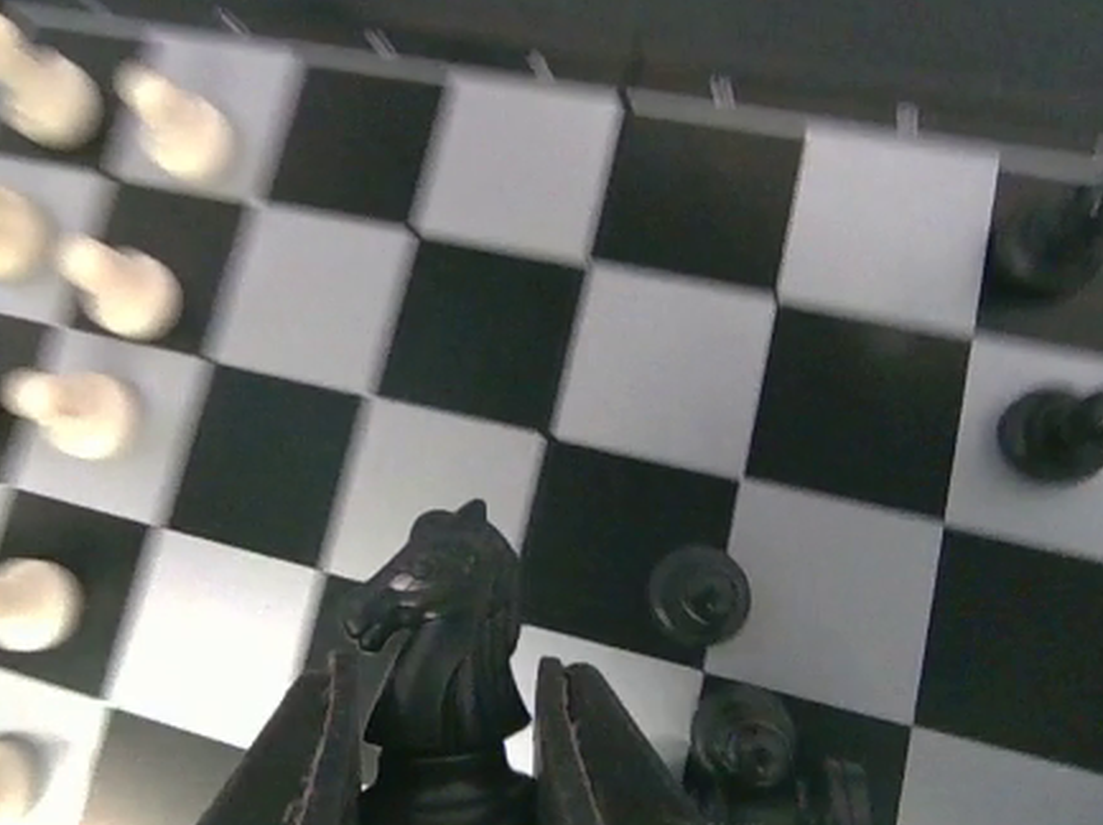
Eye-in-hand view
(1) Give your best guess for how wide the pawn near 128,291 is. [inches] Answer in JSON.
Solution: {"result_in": 0.6}
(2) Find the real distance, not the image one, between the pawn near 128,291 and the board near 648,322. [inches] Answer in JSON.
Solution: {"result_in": 3.6}
